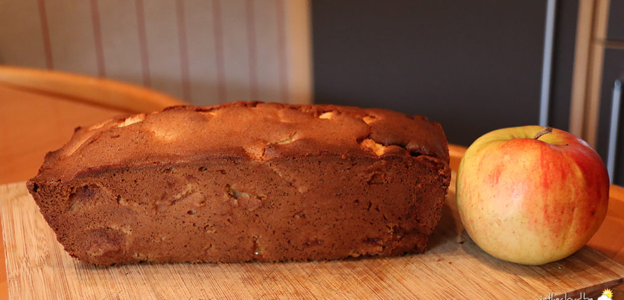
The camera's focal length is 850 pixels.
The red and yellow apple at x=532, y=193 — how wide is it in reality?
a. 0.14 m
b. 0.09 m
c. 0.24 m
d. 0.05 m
b.
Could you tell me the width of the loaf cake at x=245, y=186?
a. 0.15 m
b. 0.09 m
b.
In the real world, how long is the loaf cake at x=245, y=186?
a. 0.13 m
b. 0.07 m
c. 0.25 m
c.
